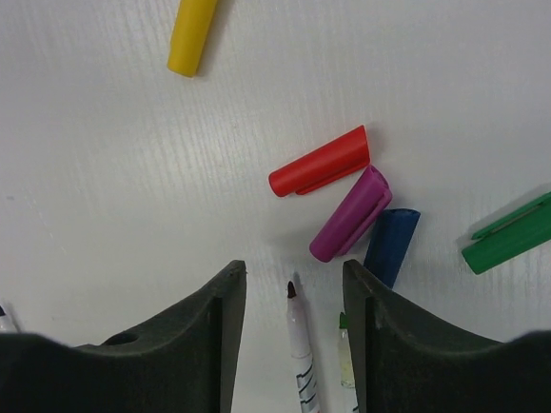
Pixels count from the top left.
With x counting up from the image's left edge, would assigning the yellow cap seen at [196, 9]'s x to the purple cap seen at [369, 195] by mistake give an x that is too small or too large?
too small

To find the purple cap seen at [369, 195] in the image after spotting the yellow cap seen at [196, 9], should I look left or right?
right

